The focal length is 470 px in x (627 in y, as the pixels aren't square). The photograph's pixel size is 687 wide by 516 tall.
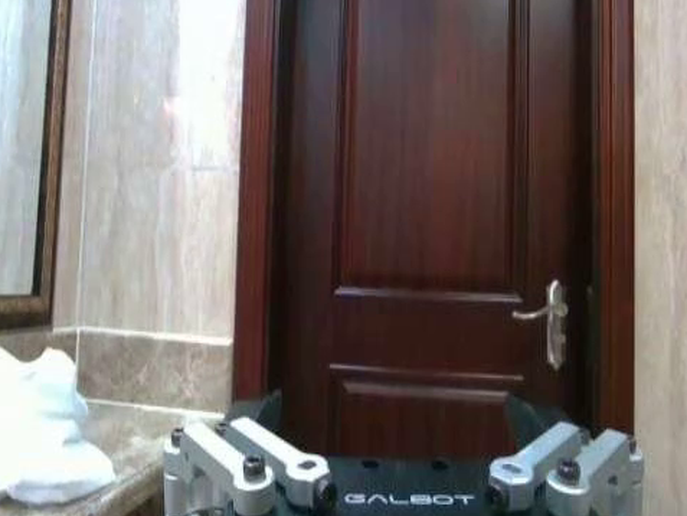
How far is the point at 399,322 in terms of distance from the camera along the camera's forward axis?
3.533ft

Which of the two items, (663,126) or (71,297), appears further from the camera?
(71,297)

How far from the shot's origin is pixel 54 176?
994 mm

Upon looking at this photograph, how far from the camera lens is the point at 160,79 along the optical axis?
1111mm

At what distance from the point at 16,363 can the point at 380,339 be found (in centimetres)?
67.4

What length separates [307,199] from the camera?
3.694ft

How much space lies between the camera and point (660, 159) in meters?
0.902

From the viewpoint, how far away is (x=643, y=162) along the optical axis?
90.8 cm

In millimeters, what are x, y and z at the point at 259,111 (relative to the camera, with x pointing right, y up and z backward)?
(-180, 239, -1034)

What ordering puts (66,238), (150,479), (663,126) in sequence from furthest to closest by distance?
(66,238) → (663,126) → (150,479)

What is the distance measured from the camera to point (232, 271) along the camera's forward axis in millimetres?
1051

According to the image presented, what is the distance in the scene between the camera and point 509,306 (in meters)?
1.034

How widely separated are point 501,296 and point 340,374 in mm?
391

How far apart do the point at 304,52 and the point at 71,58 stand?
0.526m

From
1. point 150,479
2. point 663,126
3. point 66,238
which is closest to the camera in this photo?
point 150,479

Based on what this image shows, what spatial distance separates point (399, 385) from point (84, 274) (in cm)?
74.4

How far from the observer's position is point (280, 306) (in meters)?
1.092

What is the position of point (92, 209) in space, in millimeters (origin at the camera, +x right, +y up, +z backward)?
(-575, 84, -1114)

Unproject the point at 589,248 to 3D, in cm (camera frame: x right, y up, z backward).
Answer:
(52.0, 1.5, -96.3)

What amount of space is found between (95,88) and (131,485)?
75.2cm

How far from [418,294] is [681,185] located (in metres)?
0.559

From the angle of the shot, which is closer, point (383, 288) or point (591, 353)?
point (591, 353)

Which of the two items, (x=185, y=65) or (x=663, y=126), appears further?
(x=185, y=65)
